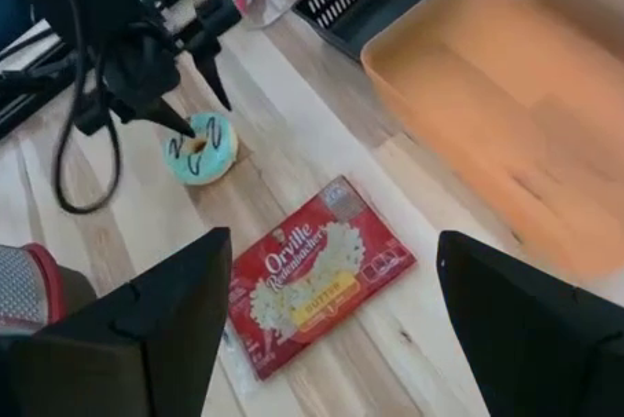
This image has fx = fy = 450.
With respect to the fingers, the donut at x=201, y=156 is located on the left.
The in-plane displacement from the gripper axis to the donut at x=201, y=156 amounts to 10.7 cm to the left and 9.2 cm down.
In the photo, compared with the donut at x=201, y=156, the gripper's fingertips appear lower.
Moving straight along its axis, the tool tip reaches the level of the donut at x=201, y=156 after 34.1 cm.
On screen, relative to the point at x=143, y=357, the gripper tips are higher.
